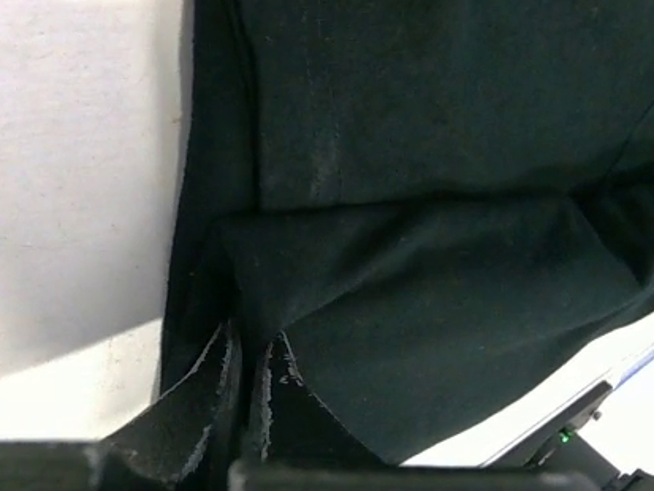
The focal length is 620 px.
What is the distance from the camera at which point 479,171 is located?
191mm

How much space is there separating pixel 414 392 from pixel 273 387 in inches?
5.37

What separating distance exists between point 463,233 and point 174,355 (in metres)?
0.096

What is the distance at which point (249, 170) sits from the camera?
134mm

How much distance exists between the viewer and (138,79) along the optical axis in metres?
0.107

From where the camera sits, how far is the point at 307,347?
0.173m

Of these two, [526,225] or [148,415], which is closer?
[148,415]

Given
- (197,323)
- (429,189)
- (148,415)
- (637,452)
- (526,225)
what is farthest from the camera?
(637,452)

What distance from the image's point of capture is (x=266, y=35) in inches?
4.62

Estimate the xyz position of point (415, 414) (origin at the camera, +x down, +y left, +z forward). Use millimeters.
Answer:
(65, -34, 241)

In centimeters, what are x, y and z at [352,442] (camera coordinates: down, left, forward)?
(2.6, -0.3, 8.1)

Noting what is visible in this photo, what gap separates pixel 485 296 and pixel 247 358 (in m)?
0.108

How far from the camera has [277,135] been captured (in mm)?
131

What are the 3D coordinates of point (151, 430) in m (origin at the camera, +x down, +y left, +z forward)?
(0.025, 0.024, 0.082)

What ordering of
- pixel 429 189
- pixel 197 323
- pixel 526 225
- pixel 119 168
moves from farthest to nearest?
pixel 526 225
pixel 429 189
pixel 197 323
pixel 119 168

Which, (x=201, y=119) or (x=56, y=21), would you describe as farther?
(x=201, y=119)

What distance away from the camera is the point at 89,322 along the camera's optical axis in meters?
0.133

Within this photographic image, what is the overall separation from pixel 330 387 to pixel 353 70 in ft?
0.318

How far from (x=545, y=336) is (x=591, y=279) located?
3.0 centimetres

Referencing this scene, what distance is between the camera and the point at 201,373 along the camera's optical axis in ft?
0.354

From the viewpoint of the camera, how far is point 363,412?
0.212m

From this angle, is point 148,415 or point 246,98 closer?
point 148,415

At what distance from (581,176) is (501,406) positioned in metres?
0.116
